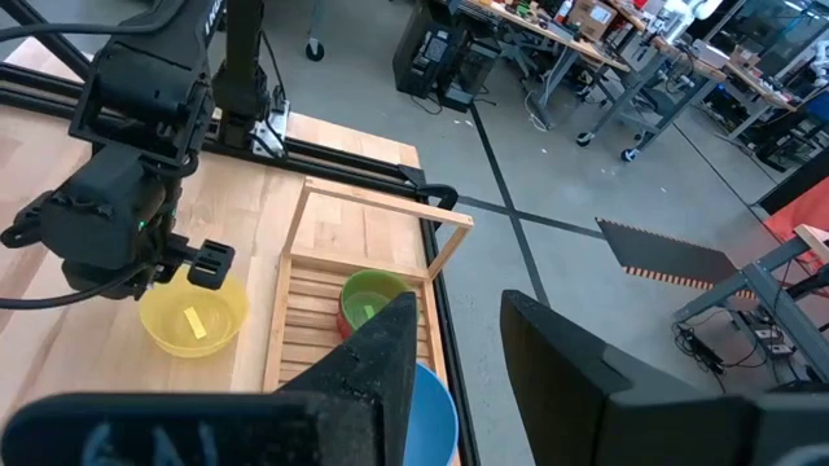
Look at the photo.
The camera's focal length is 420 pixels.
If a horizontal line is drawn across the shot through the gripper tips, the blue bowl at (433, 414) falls below it.
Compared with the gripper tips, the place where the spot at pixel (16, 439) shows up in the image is lower.
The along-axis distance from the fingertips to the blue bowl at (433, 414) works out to 26.1 centimeters.
